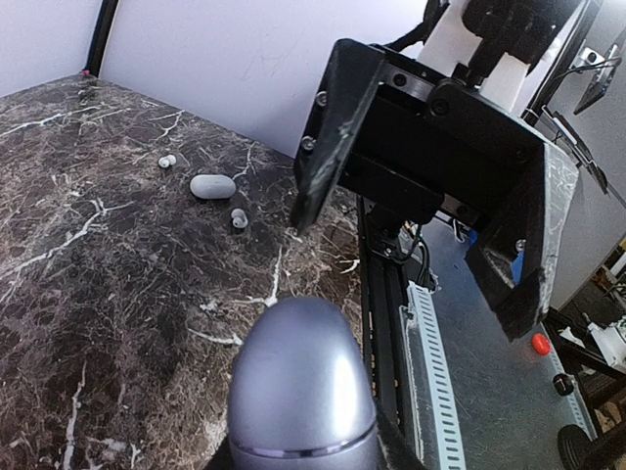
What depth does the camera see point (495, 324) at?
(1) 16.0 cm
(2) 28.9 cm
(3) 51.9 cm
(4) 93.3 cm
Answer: (3) 51.9 cm
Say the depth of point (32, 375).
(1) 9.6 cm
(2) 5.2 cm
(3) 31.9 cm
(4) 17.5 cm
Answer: (4) 17.5 cm
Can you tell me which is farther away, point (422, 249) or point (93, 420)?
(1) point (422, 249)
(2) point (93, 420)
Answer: (1) point (422, 249)
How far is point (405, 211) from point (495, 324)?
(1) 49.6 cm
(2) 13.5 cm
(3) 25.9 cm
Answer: (1) 49.6 cm
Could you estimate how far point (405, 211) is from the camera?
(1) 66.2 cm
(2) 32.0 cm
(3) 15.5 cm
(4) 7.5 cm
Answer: (3) 15.5 cm
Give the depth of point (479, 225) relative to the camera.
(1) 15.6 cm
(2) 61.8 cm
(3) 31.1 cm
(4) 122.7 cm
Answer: (1) 15.6 cm
